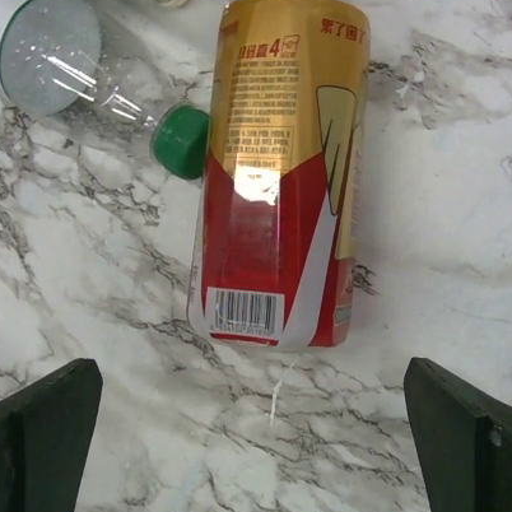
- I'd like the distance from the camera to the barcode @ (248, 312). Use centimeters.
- 21.7 cm or so.
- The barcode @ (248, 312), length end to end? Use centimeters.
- About 3.0 cm.
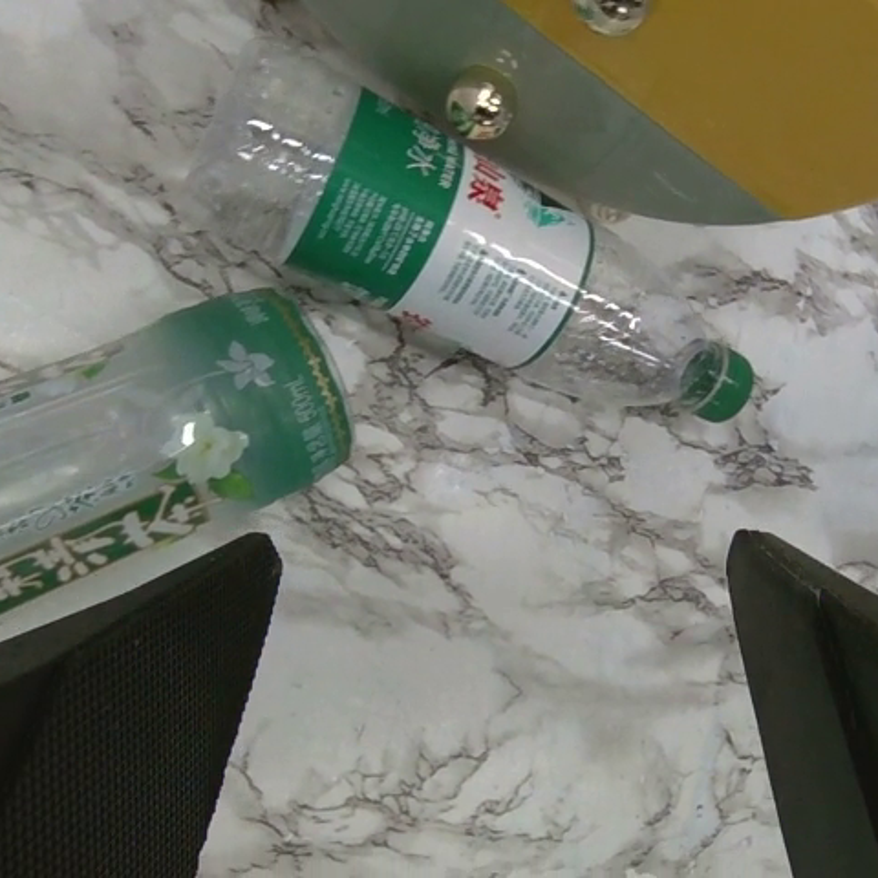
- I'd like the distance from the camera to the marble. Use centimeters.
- 32.7 cm or so.
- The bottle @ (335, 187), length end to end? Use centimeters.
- About 22.2 cm.
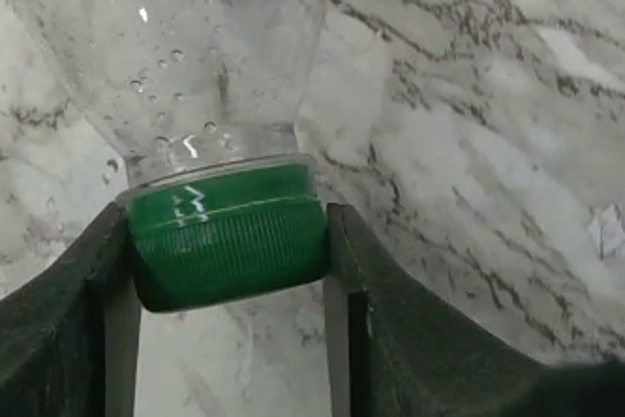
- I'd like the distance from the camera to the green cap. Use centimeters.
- 11.7 cm or so.
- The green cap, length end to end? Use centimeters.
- About 2.8 cm.
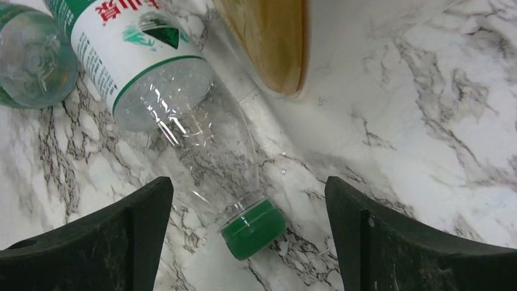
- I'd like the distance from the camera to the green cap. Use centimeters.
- 15.0 cm or so.
